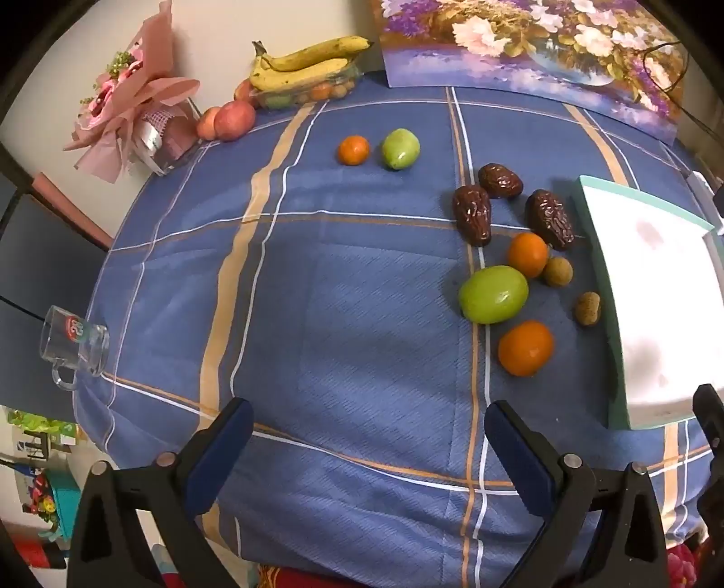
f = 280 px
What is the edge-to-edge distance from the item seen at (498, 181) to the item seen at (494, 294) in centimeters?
8 cm
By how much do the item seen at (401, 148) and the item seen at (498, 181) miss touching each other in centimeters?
6 cm
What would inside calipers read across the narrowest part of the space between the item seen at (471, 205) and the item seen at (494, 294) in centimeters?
4 cm
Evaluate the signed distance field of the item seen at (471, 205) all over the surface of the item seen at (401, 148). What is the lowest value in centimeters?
6 cm
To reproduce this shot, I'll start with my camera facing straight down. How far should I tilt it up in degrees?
27°
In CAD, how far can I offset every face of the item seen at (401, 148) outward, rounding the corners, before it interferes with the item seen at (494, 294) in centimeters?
14 cm
